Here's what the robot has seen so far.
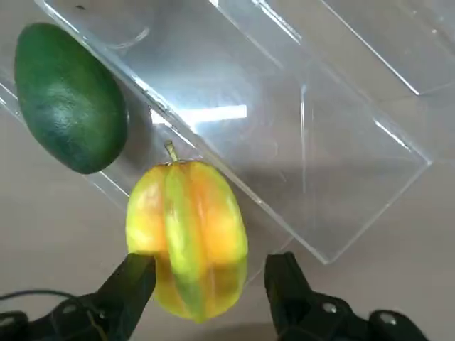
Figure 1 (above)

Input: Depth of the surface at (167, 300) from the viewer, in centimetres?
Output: 16.4
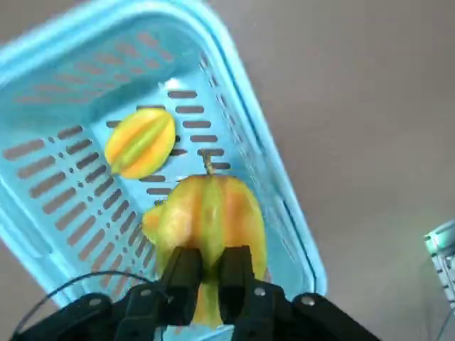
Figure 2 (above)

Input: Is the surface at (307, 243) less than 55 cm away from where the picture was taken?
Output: yep
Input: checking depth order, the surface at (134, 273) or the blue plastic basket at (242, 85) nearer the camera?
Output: blue plastic basket at (242, 85)
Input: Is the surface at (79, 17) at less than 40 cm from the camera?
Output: yep
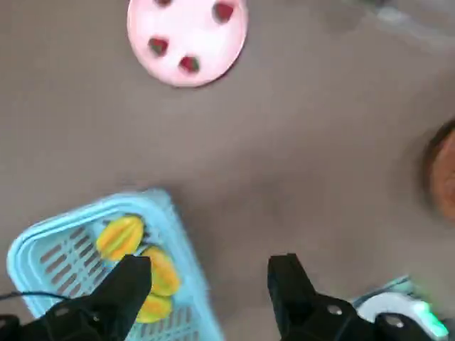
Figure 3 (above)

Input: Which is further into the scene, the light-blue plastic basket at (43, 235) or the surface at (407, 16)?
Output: surface at (407, 16)
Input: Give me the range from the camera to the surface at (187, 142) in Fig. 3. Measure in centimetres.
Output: 52.6
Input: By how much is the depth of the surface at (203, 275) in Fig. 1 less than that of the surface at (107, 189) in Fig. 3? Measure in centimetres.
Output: 38.7
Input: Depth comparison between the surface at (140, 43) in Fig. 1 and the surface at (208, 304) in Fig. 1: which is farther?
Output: surface at (140, 43) in Fig. 1
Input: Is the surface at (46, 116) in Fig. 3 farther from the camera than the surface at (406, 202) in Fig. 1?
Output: yep
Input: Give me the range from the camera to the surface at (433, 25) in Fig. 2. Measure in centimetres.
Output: 35.3
